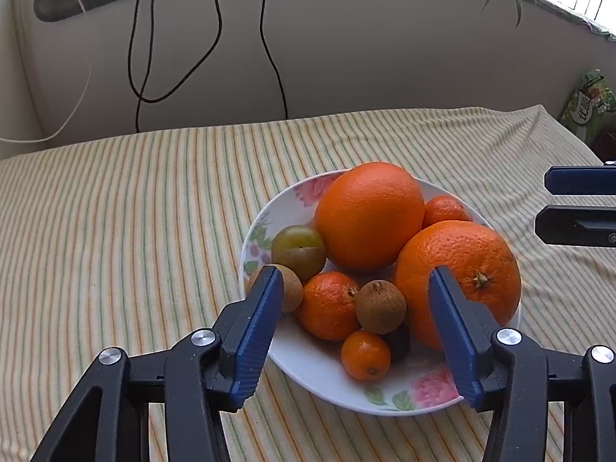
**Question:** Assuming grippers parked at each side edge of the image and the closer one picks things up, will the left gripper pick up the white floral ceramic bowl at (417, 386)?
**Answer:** no

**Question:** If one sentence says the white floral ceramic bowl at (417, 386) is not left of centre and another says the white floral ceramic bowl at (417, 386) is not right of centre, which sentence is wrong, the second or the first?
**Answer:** the second

